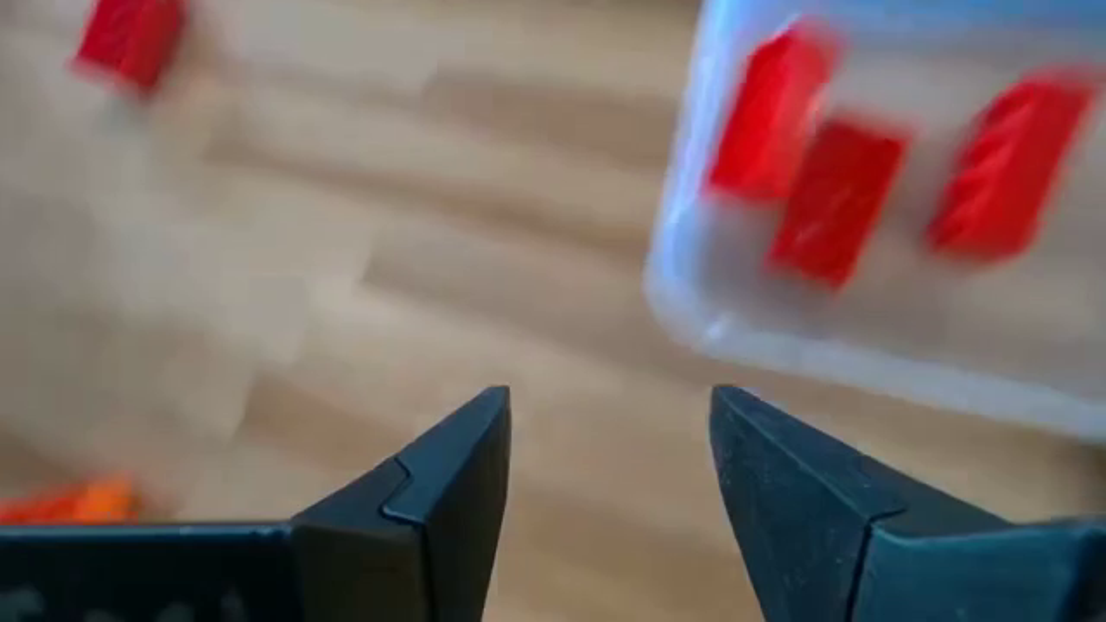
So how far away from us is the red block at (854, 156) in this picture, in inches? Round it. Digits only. 8
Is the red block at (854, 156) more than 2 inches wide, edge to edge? no
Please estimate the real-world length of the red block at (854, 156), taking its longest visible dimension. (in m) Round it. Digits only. 0.06
